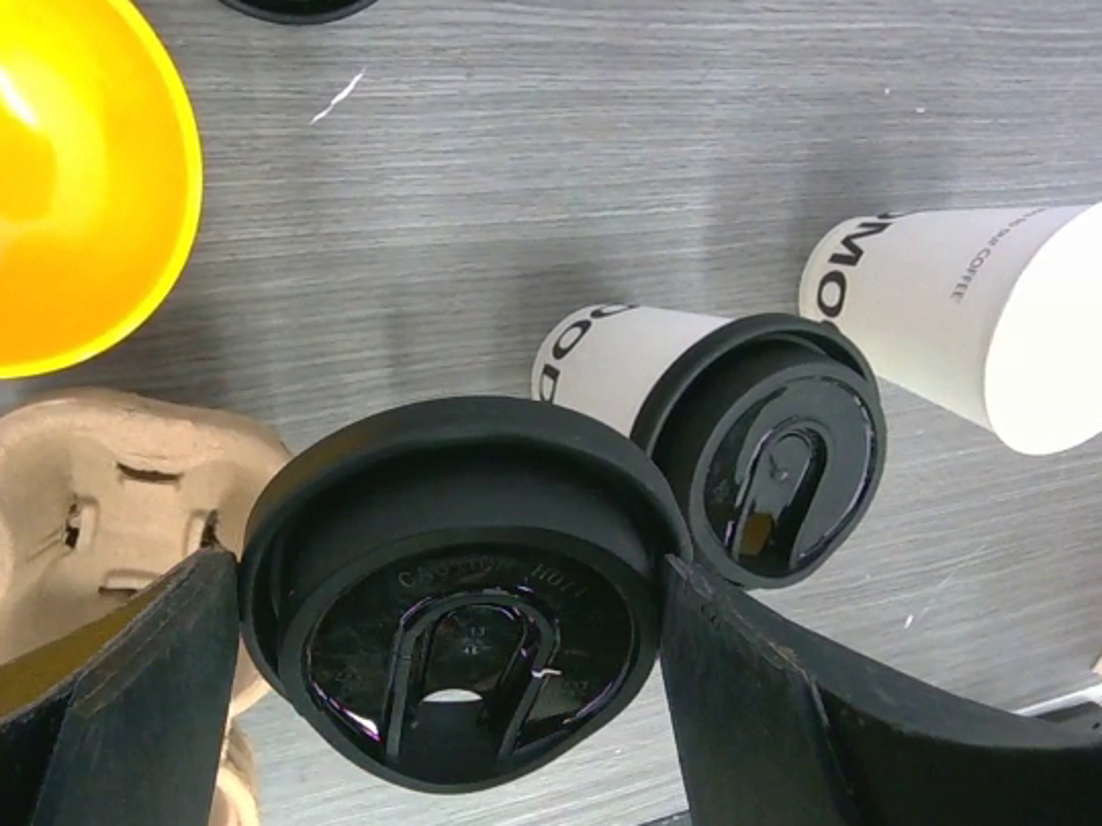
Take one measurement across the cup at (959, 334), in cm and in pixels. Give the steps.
Physical size ≈ 7.8 cm
Opposite edges: (959, 211), (959, 414)
Size in pixels = 414 − 211 = 203 px
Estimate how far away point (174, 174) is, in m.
0.22
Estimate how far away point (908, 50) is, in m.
0.34
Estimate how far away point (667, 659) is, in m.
0.14
